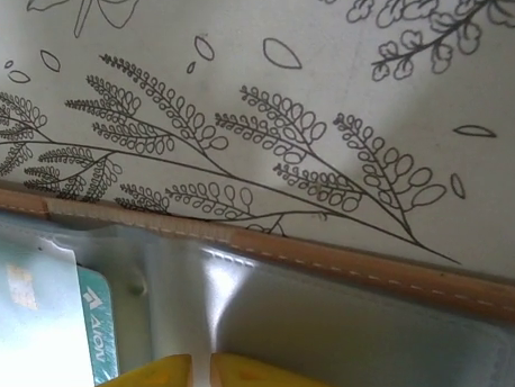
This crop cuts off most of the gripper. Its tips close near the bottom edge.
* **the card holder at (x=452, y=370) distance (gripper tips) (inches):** 2
